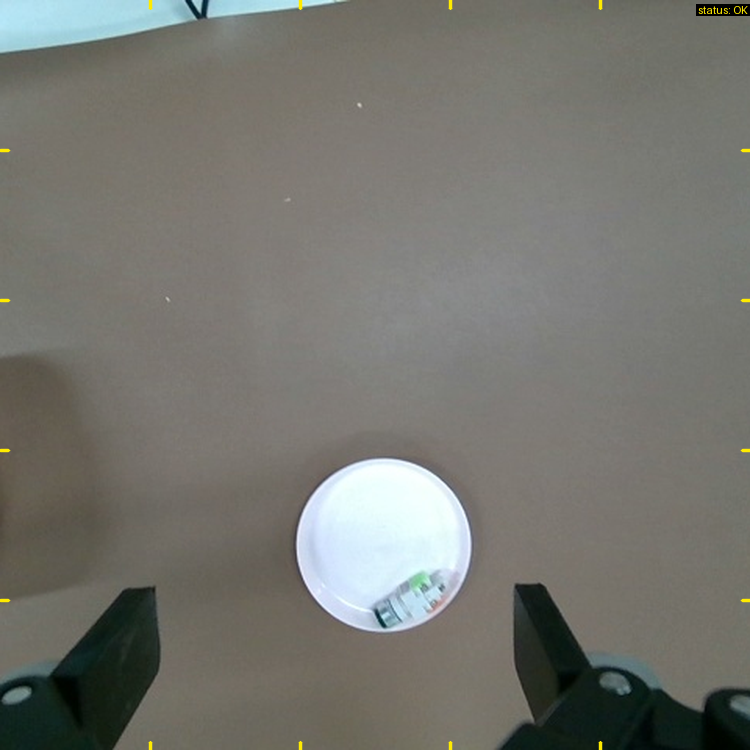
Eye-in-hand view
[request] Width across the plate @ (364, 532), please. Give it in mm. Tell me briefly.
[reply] About 187 millimetres.
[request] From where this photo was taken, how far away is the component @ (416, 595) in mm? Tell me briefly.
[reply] 633 millimetres or so.
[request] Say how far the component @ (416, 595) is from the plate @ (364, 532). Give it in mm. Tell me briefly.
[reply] Roughly 85 millimetres in a straight line.
